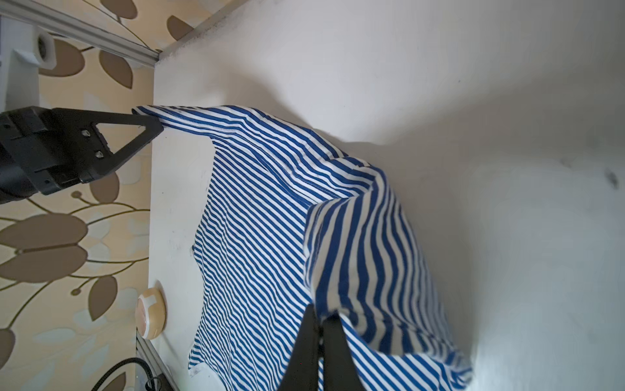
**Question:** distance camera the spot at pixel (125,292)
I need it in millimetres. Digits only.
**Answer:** 647

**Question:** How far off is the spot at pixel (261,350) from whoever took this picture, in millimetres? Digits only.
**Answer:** 297

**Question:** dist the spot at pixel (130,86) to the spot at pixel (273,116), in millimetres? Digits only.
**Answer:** 597

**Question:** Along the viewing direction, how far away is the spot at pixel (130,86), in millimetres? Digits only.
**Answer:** 599

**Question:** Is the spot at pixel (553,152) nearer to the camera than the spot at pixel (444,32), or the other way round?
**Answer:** spot at pixel (553,152)

